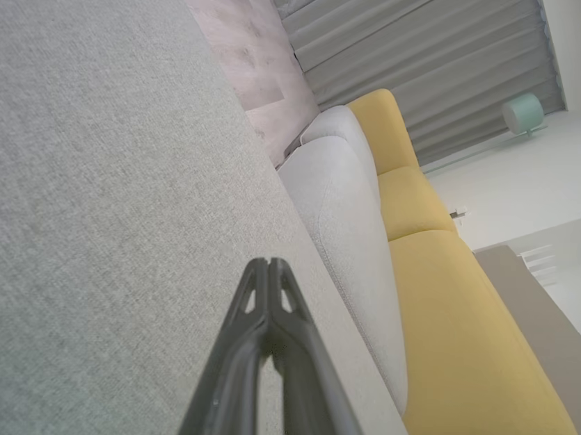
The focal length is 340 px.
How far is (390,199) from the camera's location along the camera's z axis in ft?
7.354

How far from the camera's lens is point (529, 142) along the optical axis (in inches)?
116.41

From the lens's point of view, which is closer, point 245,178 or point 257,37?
point 245,178

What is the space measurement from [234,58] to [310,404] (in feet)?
5.860

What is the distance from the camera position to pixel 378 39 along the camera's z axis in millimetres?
3323

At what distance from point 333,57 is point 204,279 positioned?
11.966 ft

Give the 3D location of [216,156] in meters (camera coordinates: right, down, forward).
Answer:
(-0.057, -0.046, 0.261)

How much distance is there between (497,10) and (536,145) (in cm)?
122.5

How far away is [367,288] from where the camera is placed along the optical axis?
731mm

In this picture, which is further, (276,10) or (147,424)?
(276,10)

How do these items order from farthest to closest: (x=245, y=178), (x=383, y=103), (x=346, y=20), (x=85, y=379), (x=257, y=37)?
(x=346, y=20) > (x=383, y=103) > (x=257, y=37) > (x=245, y=178) > (x=85, y=379)

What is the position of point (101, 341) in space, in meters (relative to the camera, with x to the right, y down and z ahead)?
(-0.074, 0.049, 0.124)

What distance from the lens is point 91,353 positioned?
0.119m

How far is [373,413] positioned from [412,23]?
361.3 cm

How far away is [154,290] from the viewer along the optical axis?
6.11 inches

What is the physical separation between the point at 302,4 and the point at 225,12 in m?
1.867

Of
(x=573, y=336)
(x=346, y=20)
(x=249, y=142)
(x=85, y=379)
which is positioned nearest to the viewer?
(x=85, y=379)

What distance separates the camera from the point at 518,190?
2.302 meters

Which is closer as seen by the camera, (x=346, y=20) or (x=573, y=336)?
(x=573, y=336)

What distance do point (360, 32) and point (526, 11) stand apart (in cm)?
136.4

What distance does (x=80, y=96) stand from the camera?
0.528 ft

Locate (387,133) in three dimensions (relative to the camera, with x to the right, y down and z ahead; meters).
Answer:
(0.754, -0.653, 2.771)

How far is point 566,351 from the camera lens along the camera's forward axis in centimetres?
113.4
